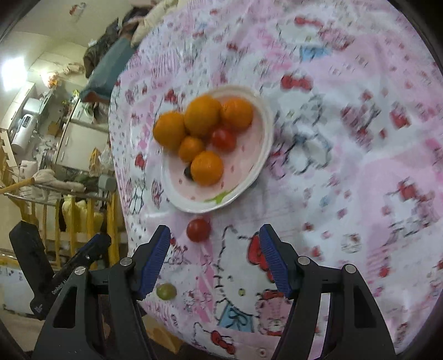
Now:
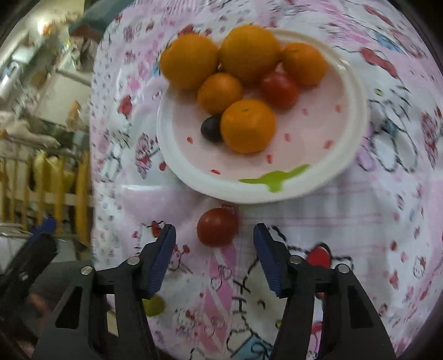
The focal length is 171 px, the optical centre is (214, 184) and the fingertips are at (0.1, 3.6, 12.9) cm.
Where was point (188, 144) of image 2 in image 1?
[179, 184]
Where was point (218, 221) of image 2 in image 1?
[197, 226]
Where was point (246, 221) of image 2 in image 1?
[213, 225]
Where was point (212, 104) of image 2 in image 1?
[186, 158]
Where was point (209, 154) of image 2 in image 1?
[191, 187]
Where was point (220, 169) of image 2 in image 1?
[195, 196]
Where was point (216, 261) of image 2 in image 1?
[203, 253]
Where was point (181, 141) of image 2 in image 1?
[175, 182]
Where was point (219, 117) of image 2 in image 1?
[190, 166]
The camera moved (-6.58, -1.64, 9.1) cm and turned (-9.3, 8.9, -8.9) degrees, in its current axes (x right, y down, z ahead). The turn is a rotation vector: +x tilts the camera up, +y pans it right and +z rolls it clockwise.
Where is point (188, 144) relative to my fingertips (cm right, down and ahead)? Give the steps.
Match in image 1: (179, 184)
Lens distortion: small
Without the rotation = (179, 184) rotated by (9.3, -8.9, 8.9) degrees = (152, 147)
Shift in x = 152 − 188 = -36 px
Pixels from centre = 152 − 214 = -62 px
Depth = (focal length × move right − pixels from centre × move ahead) ÷ shift = (171 × (-6.58) − (-62) × 9.1) ÷ (-36) = (-1125.18 − (-564.2)) ÷ (-36) = -560.98 ÷ (-36) = 15.6 cm
Right of the camera ≈ -2.5 cm
Down from the camera ≈ -3.8 cm
From the fingertips = (right, down, depth) − fingertips = (-2.5, -3.8, 15.6) − (0.1, 3.6, 12.9) = (-2.6, -7.4, 2.7) cm
Between the fingers? no
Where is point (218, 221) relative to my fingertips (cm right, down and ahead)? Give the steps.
Match in image 1: (197, 226)
Lens distortion: small
Without the rotation = (197, 226) rotated by (9.3, -8.9, 8.9) degrees = (166, 193)
Shift in x = 166 − 218 = -52 px
Pixels from centre = 166 − 214 = -48 px
Depth = (focal length × move right − pixels from centre × move ahead) ÷ shift = (171 × (-6.58) − (-48) × 9.1) ÷ (-52) = (-1125.18 − (-436.8)) ÷ (-52) = -688.38 ÷ (-52) = 13.2 cm
Right of the camera = (x − centre x) × depth ÷ focal length = (218 − 214) × 13.2 ÷ 171 = 0.3 cm
Down from the camera = (y − centre y) × depth ÷ focal length = (221 − 184) × 13.2 ÷ 171 = 2.9 cm
From the fingertips = (right, down, depth) − fingertips = (0.3, 2.9, 13.2) − (0.1, 3.6, 12.9) = (0.2, -0.7, 0.3) cm
Between the fingers? maybe
